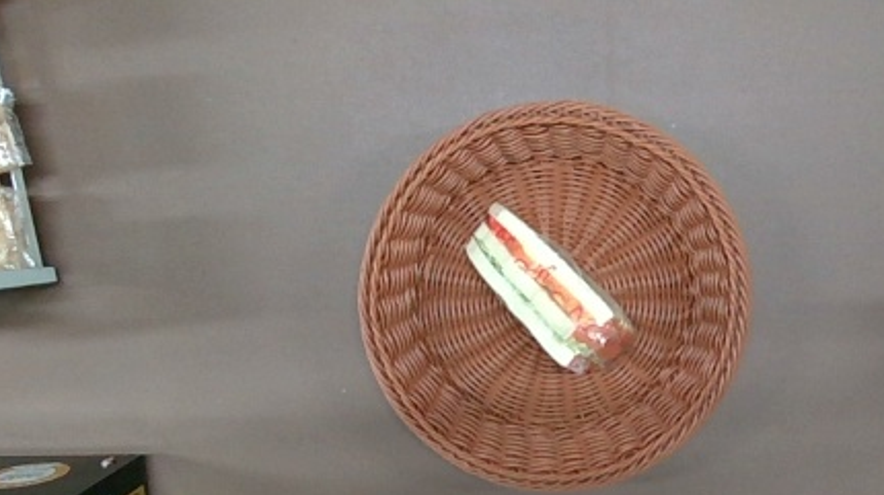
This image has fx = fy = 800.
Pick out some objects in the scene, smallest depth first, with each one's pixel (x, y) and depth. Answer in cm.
packaged bread: [576, 323], 54.7 cm
brown wicker basket: [636, 210], 59.9 cm

